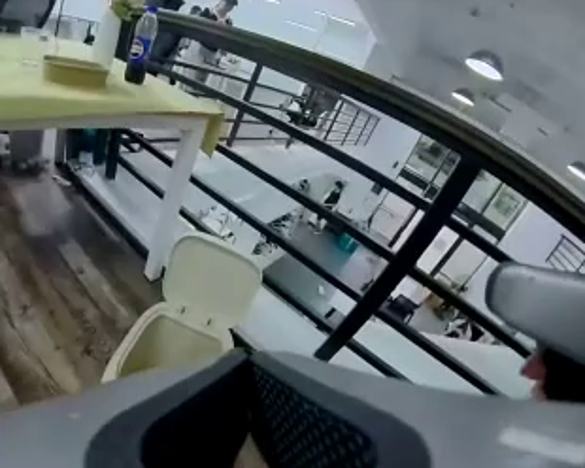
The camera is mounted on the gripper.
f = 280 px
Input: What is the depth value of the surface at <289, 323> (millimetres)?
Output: 1168 mm
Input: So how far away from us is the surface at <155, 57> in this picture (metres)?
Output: 1.470 m
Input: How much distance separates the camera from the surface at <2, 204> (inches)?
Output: 37.0 in
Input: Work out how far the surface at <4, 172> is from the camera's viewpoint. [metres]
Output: 1.081 m
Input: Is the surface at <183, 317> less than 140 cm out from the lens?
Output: yes
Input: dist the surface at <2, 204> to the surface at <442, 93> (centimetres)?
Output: 750.9 cm
